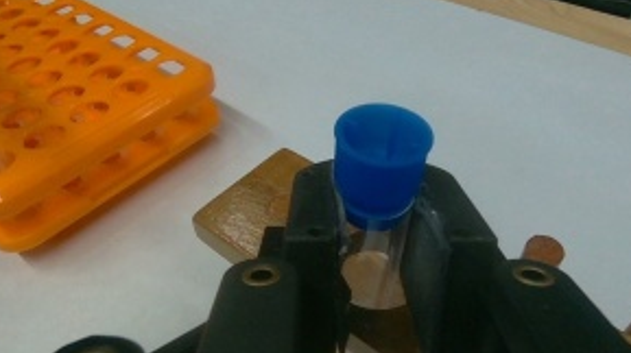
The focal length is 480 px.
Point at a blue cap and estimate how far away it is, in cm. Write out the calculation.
Location: (383, 131)
Endpoints: (383, 105), (383, 227)
Size in the image = 227 - 105 = 122 px
Physical size ≈ 2.0 cm
Depth = focal length · physical size / size in the image = 480 · 2.0 / 122 = 7.9 cm
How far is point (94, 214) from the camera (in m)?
0.236
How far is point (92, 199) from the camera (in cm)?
21.9
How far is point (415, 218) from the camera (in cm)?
7.8
